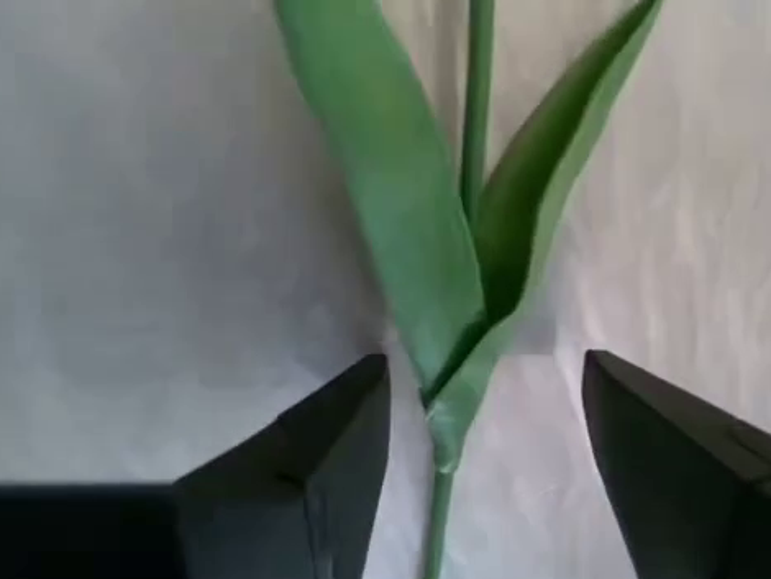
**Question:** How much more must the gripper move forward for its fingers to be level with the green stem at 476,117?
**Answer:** 8 mm

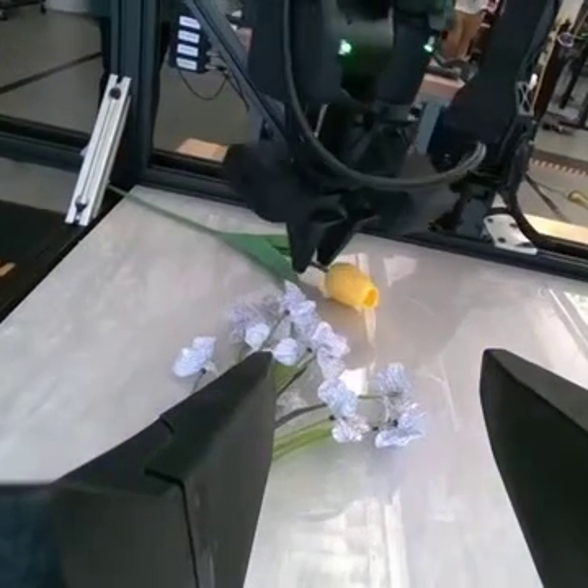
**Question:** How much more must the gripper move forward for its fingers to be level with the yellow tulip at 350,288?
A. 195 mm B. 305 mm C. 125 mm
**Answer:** B

